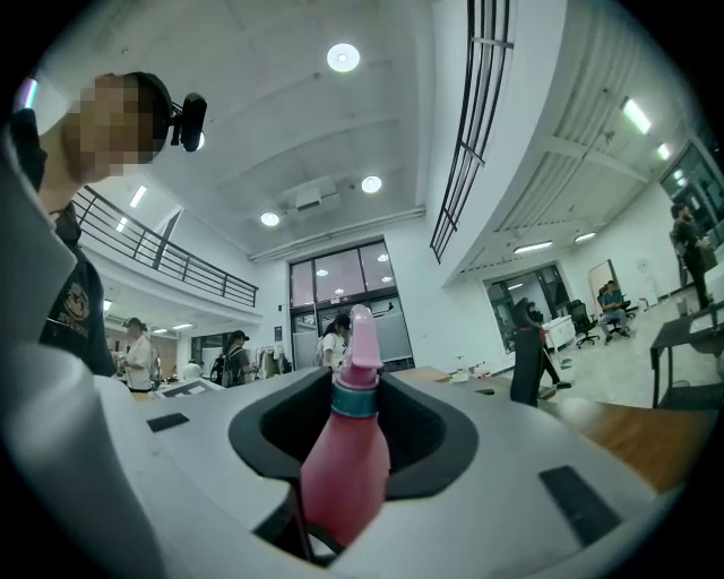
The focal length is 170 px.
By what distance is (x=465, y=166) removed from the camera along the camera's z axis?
2.11 m

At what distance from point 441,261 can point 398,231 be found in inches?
63.86

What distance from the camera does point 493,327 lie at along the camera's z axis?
3.53 m

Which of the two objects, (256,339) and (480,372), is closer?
(480,372)

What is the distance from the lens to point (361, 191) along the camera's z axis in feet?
14.08

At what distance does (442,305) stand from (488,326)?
1.27m

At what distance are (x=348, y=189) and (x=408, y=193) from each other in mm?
1744

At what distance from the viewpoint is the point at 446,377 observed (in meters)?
1.39

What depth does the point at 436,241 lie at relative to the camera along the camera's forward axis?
13.680ft

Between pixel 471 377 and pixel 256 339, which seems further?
pixel 256 339

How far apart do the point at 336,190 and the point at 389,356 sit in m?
4.57

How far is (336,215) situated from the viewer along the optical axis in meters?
4.83

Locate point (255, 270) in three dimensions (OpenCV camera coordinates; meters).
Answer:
(-3.464, -0.557, 5.229)

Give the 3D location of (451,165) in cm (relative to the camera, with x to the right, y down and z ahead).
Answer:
(163.9, -213.4, 239.8)

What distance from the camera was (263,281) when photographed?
16.960 ft

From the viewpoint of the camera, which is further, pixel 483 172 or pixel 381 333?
pixel 381 333

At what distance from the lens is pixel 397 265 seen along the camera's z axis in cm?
460.0
